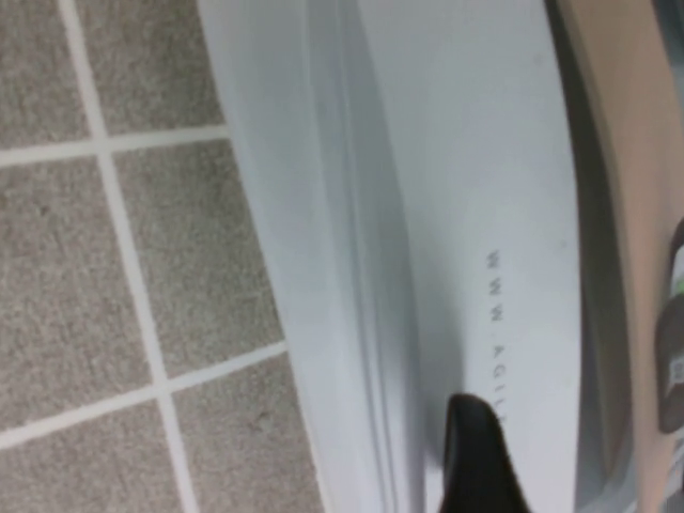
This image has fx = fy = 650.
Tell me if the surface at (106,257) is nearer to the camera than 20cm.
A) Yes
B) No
A
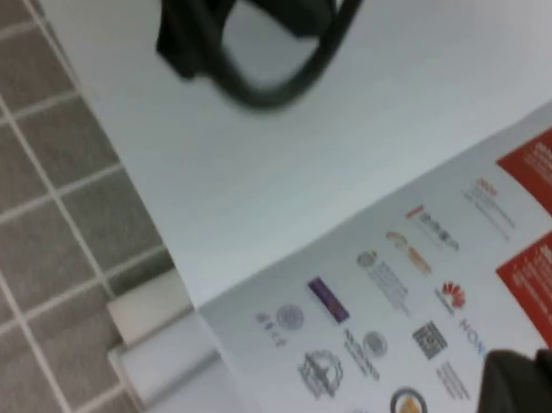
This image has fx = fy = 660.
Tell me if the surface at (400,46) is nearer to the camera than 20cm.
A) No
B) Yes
A
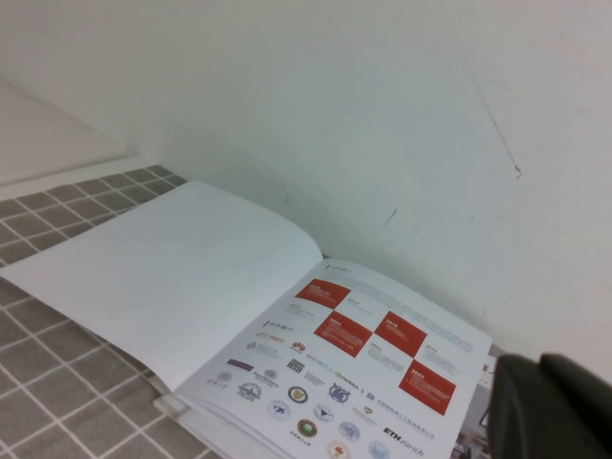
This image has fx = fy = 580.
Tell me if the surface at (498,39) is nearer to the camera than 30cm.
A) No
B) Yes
A
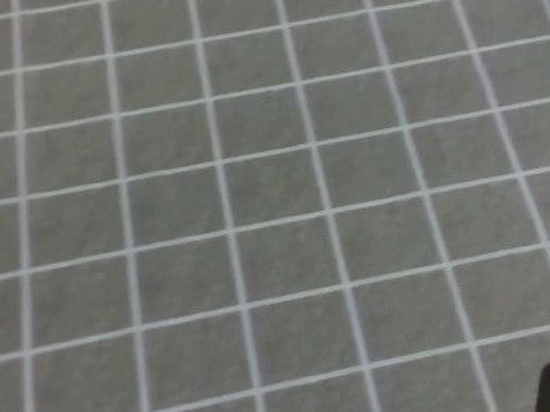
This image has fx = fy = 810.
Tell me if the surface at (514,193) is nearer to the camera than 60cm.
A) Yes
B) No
A
